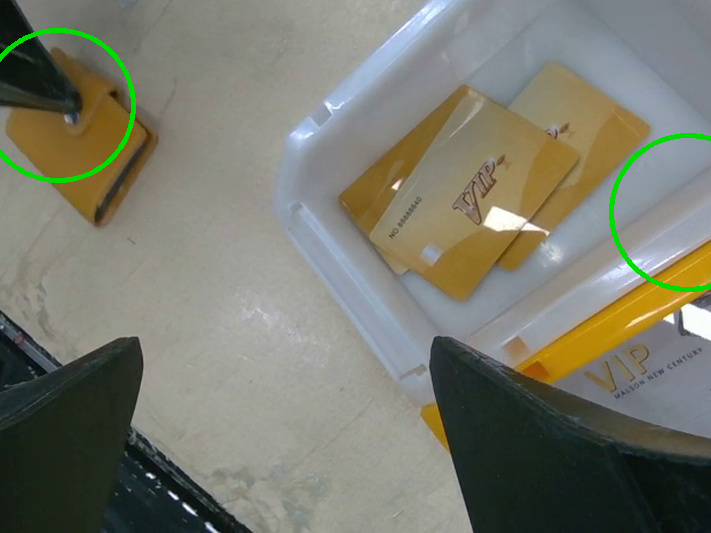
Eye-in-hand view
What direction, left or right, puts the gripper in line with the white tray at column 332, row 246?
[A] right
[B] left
A

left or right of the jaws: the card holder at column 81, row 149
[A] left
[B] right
A

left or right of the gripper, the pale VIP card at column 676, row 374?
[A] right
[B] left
A

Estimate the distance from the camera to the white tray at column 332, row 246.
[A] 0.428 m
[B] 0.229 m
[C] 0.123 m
B

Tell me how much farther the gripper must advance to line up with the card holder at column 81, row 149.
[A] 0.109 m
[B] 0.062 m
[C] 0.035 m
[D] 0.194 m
D

